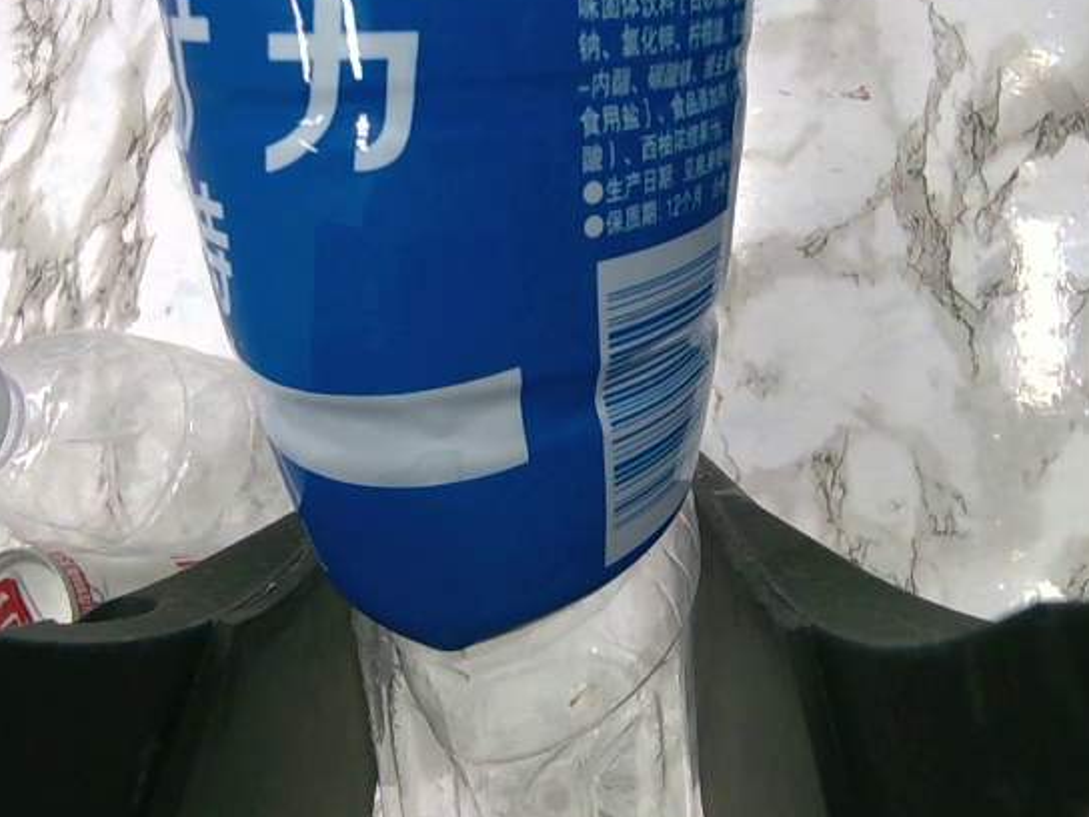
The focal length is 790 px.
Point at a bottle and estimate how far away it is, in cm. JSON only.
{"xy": [105, 443], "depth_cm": 20.0}
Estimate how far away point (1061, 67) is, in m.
0.31
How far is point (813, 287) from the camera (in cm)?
32.1
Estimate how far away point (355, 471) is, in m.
0.07
